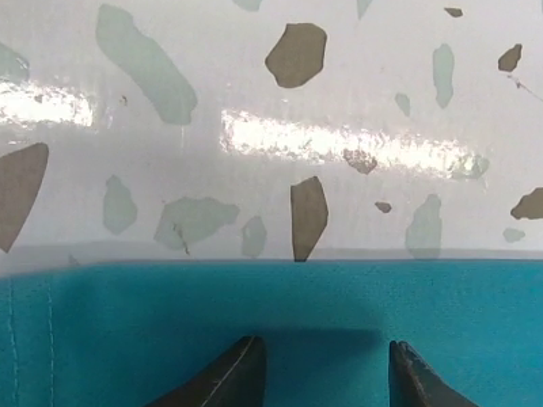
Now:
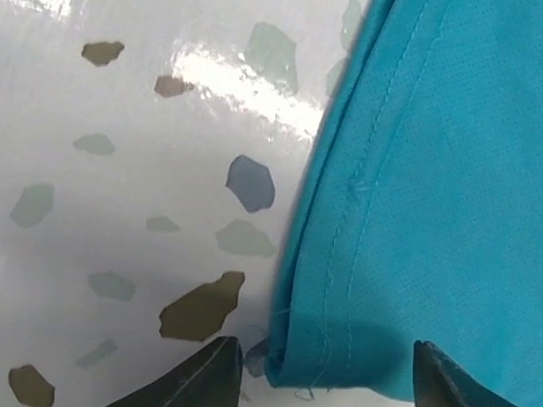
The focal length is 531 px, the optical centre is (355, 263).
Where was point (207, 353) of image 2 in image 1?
on the gripper
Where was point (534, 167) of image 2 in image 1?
out of view
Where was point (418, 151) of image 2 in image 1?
out of view
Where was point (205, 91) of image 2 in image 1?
out of view
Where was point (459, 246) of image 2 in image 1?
out of view
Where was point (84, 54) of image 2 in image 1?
out of view
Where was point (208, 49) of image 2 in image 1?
out of view
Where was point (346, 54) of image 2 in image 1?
out of view
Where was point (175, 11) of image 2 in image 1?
out of view
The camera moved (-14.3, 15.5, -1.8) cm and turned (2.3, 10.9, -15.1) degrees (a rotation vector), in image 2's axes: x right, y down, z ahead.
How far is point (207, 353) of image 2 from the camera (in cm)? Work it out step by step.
Same point in image 1: it moves with the camera, so can't triangulate
Depth ≈ 12.7 cm
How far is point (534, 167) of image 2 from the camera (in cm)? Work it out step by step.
Same point in image 1: out of view, so can't triangulate
Depth ≈ 18.1 cm
